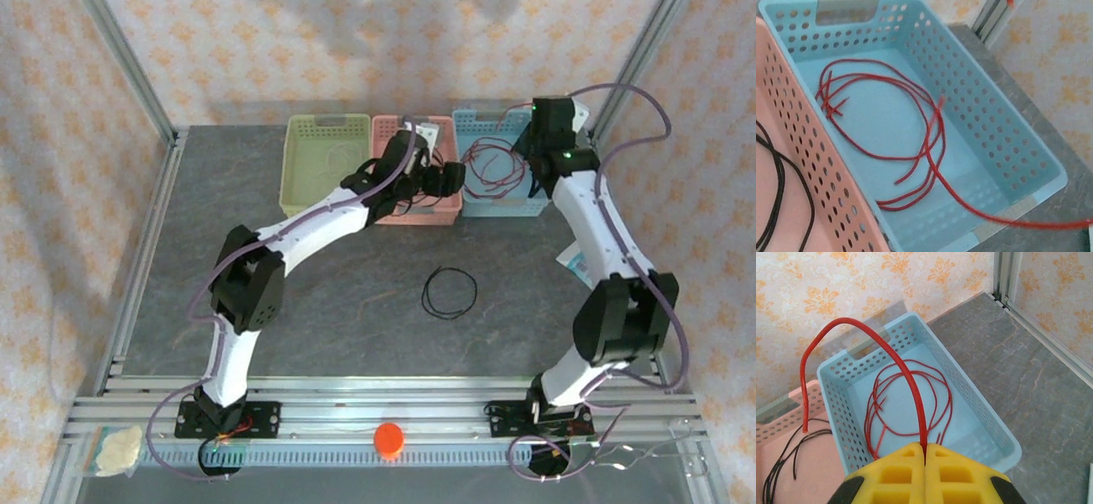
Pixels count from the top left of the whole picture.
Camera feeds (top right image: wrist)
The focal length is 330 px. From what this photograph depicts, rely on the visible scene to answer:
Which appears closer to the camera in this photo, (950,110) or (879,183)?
(879,183)

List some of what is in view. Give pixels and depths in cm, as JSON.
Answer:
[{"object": "pink basket", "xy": [843, 224], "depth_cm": 25.5}]

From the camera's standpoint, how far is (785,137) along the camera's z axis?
31.9 centimetres

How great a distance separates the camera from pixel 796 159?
30.6 centimetres

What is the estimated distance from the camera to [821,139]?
260 millimetres

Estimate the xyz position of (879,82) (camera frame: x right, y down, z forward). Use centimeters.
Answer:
(-6.0, -5.6, 42.7)

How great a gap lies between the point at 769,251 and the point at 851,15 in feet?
0.908

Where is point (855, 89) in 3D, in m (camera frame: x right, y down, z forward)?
(-0.086, -0.045, 0.404)

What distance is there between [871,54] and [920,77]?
74mm

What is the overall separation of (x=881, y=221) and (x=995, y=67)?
40.6cm

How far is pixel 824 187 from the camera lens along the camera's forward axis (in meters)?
0.272

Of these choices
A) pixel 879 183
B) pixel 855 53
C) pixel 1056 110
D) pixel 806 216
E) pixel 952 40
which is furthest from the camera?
pixel 1056 110

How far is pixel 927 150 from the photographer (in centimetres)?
38.8

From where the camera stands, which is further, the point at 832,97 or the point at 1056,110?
the point at 1056,110

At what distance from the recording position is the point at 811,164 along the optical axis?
28.3 cm

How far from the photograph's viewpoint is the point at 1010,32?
24.65 inches

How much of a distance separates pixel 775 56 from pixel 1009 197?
0.971 ft

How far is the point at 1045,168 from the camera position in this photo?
1.160ft
